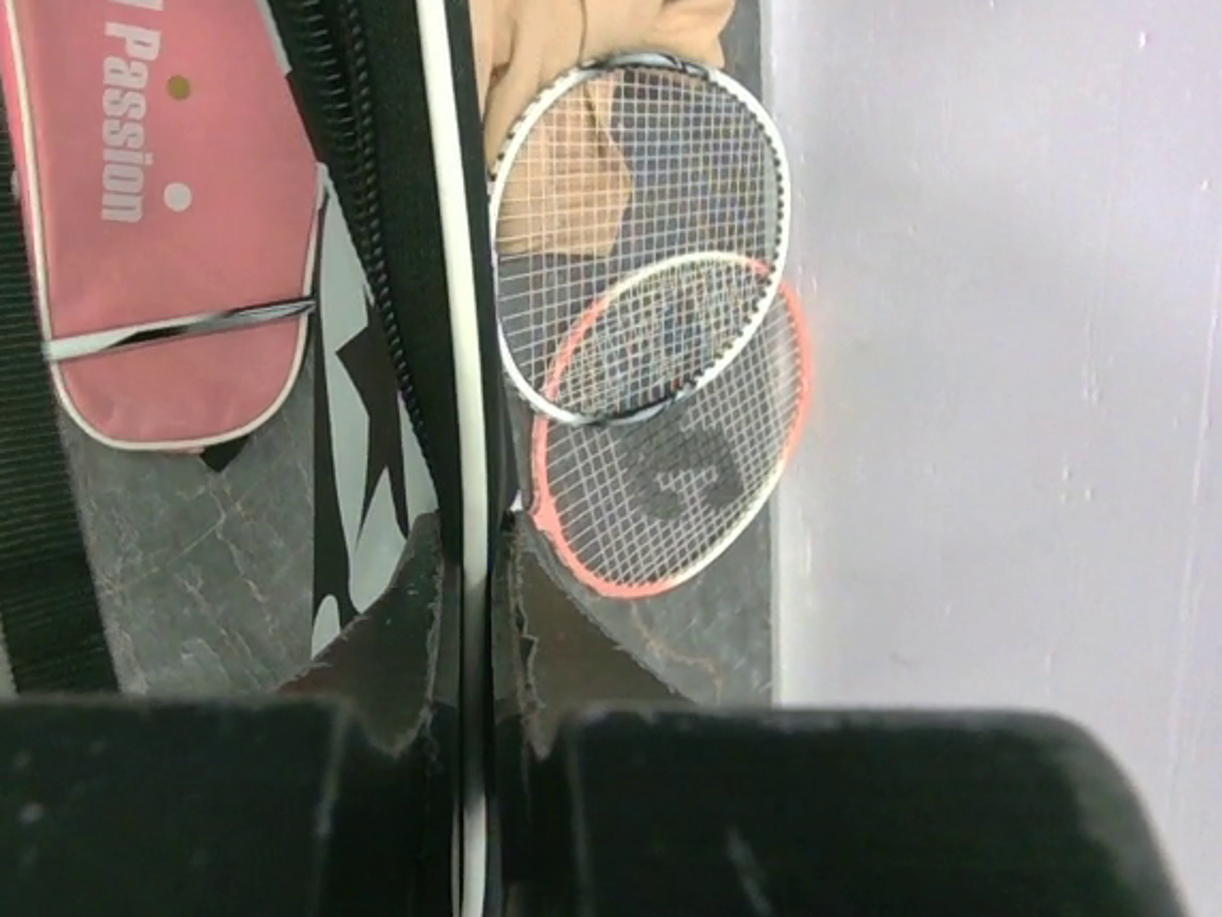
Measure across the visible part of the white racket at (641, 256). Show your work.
Physical size ~ 19.7 cm
Endpoints: (641, 54), (641, 417)
Size in the image = 417 - 54 = 363 px
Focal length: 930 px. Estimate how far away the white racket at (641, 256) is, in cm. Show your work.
Depth = focal length * physical size / size in the image = 930 * 19.7 / 363 = 50.5 cm
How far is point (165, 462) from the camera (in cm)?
38.4
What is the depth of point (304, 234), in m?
0.38
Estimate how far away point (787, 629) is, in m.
0.67
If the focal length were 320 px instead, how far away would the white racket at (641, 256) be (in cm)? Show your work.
Depth = focal length * physical size / size in the image = 320 * 19.7 / 363 = 17.4 cm
